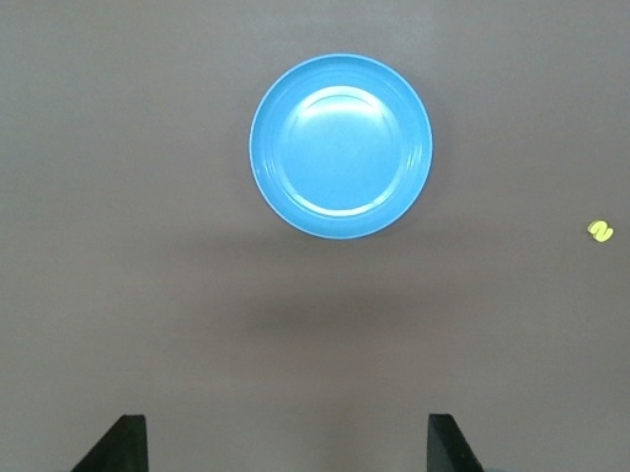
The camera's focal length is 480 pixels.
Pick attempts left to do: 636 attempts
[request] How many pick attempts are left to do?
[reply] There are 636 attempts left to do.
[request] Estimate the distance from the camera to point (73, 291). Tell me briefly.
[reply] The image puts point (73, 291) at a depth of 59.2 cm.
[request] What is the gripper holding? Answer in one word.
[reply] Nothing
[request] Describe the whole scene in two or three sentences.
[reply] A round, shiny blue plate lies on a plain grey-brown surface, in the upper middle of the view. A small yellow piece with a curvy shape sits near the right edge. Two dark gripper fingers poke in at the bottom.
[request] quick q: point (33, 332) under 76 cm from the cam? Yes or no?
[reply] Yes
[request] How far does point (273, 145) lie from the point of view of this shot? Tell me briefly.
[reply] The depth of point (273, 145) is 53.1 cm.
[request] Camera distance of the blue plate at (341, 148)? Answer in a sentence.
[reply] By my estimate, the blue plate at (341, 148) is 53.4 cm from the camera.
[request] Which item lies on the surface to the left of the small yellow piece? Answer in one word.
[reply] Plate
